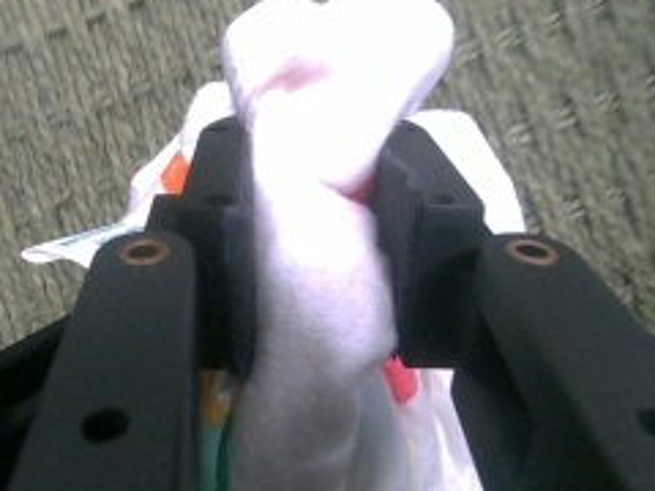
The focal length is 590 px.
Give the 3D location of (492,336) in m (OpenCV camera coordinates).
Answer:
(0.021, 0.012, 0.080)

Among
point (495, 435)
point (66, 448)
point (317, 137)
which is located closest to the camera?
point (66, 448)

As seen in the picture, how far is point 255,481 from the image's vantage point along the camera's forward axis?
9.3cm

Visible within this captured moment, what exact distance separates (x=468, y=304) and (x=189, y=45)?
113 mm

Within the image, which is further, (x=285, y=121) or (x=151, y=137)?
(x=151, y=137)

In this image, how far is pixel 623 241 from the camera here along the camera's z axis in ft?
0.564

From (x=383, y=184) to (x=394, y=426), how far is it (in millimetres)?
42

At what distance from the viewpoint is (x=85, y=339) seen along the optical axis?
0.061m

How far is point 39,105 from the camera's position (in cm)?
15.8

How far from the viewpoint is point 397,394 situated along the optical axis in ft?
0.345

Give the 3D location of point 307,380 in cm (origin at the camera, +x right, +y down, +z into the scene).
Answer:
(-0.3, 2.0, 9.0)

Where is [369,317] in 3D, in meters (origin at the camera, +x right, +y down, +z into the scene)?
(0.006, 0.011, 0.093)

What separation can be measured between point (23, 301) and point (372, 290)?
11.4cm

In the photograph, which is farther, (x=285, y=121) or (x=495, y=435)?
(x=285, y=121)

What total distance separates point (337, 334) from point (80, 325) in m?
0.040

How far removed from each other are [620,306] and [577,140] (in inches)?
4.29

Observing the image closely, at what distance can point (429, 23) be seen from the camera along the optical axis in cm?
10.6

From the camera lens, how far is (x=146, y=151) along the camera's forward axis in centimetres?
16.1

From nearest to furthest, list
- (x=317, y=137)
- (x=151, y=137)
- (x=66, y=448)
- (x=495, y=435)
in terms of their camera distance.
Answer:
(x=66, y=448) → (x=495, y=435) → (x=317, y=137) → (x=151, y=137)

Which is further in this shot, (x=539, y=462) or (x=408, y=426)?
(x=408, y=426)

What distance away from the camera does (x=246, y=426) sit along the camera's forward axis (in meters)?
0.091

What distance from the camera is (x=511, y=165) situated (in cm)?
16.9
